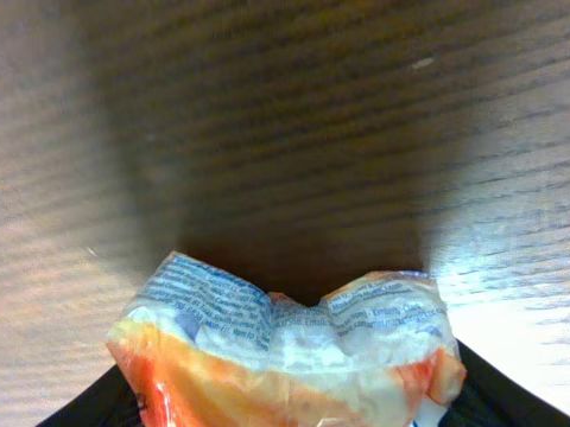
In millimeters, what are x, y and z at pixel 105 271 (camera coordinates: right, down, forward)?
(-45, 14, 96)

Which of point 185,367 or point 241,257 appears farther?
point 241,257

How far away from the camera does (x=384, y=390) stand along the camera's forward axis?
0.07 m

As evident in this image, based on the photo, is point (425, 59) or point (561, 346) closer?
point (425, 59)

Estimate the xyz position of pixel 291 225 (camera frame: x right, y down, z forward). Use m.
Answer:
(0.001, 0.003, 0.083)

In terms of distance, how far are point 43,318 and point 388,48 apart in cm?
11.3

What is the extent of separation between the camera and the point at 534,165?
0.07 meters

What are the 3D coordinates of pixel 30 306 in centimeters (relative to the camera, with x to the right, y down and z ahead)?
(-7.1, 2.6, 10.6)

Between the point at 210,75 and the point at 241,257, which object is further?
the point at 241,257

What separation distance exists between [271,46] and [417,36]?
0.077 ft

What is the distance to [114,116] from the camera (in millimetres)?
73

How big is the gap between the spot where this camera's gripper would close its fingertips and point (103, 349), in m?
0.06

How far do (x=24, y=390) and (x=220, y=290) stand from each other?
100 millimetres

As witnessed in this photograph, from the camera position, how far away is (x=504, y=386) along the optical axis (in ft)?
0.20

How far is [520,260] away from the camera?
0.08 meters

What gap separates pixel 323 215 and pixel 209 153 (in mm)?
26

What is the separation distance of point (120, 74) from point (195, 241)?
0.124ft

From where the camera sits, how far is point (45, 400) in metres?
0.13

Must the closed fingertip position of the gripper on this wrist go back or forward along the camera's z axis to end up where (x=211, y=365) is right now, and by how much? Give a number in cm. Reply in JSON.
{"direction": "back", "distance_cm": 2.7}

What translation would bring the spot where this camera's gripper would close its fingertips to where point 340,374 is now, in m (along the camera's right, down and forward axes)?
(0.010, -0.007, -0.028)

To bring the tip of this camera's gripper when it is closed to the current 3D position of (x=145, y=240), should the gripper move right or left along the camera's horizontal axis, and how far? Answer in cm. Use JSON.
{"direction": "left", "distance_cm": 3.2}

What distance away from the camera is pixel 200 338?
2.76 inches

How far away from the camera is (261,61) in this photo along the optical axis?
0.07 m

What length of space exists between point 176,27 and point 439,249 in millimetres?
67

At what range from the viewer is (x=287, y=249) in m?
0.09
